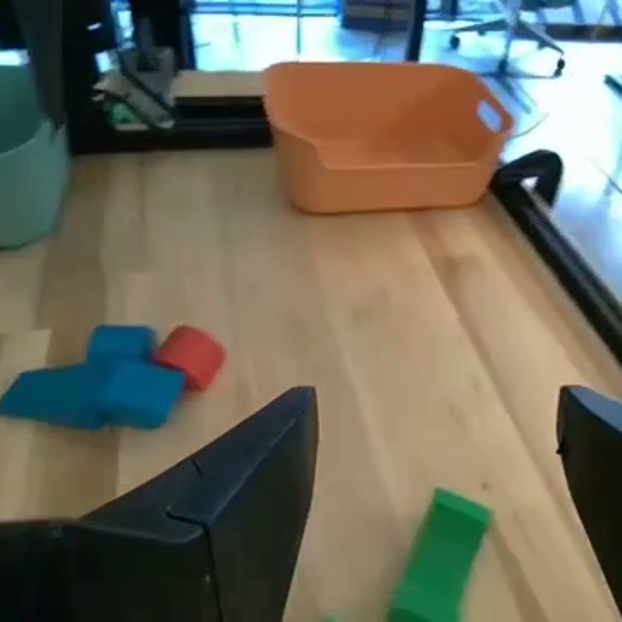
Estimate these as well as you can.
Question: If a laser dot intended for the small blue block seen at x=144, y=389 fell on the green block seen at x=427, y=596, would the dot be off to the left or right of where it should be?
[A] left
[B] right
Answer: [B]

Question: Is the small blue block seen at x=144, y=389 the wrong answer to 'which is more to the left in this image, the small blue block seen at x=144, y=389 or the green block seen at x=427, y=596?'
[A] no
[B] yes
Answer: [A]

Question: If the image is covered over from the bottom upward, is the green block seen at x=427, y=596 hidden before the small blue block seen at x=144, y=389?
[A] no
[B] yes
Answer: [B]

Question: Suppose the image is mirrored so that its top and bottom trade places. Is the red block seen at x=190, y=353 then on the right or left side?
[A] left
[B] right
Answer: [A]

